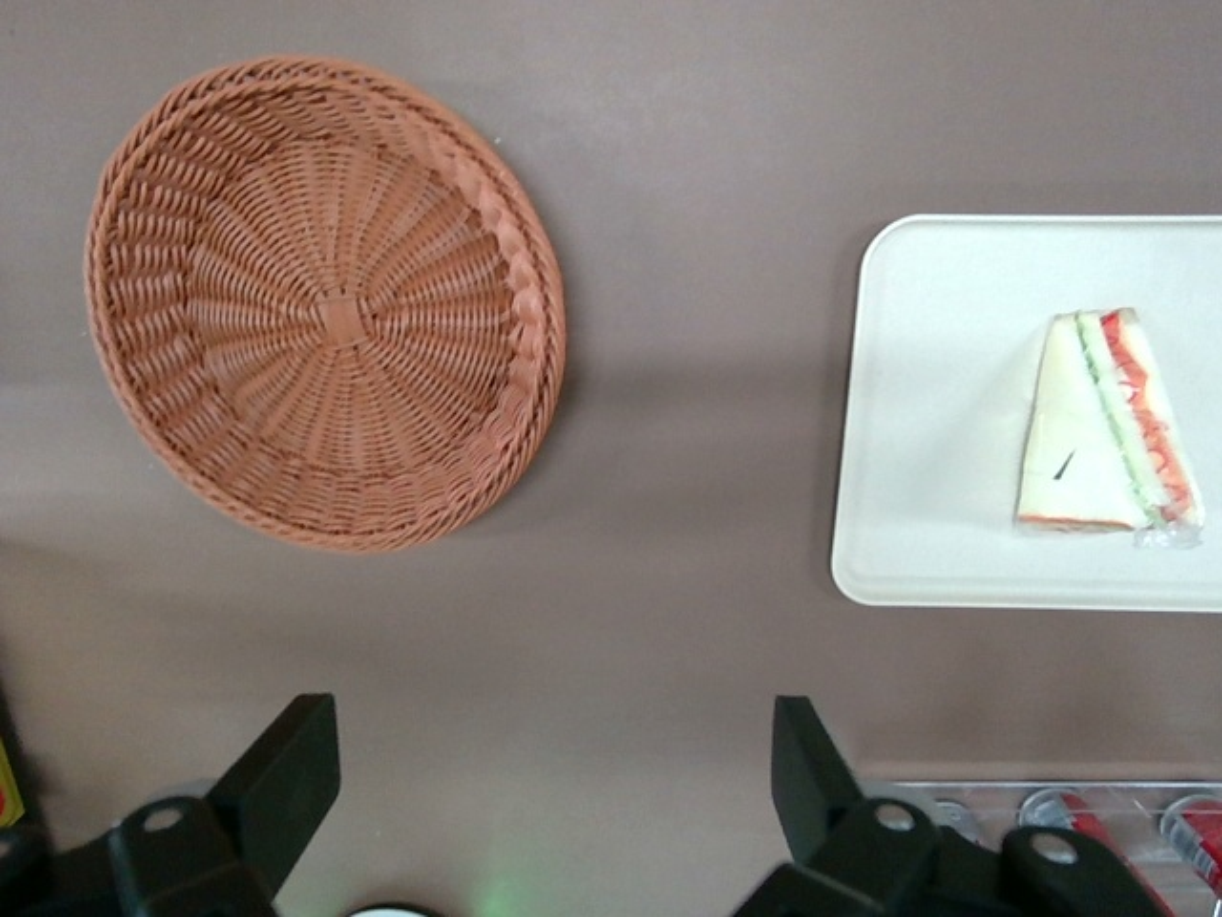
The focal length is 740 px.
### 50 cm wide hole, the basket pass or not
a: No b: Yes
b: Yes

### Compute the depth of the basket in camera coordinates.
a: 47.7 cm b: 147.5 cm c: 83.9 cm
a: 47.7 cm

